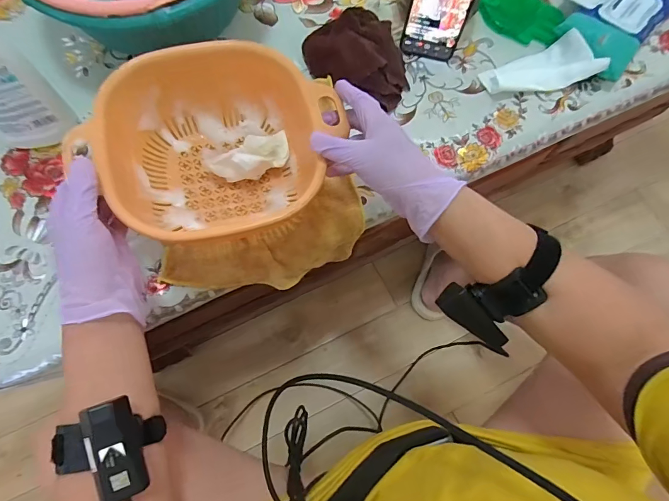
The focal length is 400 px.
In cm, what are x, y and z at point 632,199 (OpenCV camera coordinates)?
(76.1, -13.0, 105.2)

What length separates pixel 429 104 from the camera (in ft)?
1.80

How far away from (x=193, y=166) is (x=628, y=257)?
0.55 meters

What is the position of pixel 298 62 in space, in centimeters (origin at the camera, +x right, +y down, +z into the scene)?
(-5.2, -26.6, 56.8)

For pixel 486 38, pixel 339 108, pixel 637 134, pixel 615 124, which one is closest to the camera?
pixel 339 108

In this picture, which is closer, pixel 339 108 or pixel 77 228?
pixel 77 228

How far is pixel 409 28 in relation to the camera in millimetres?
540

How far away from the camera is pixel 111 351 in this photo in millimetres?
319

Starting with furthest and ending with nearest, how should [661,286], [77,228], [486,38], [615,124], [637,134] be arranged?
[637,134]
[615,124]
[486,38]
[661,286]
[77,228]

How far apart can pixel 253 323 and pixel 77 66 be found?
567mm

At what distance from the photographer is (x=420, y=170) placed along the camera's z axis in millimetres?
357

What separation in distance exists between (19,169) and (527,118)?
2.192ft

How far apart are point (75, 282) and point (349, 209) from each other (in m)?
0.31

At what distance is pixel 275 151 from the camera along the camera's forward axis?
1.621 feet

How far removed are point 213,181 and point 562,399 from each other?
50.6 cm

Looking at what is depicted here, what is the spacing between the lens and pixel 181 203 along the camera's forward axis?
1.562 feet

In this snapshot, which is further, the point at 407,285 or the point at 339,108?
the point at 407,285

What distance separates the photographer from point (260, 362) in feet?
2.89

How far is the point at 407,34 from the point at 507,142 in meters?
0.20

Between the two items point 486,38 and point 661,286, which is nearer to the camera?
point 661,286

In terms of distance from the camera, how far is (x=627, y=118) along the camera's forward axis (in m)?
0.76

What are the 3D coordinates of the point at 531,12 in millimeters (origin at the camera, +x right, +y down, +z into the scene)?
(289, -349, 604)

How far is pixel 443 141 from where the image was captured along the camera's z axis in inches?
21.20
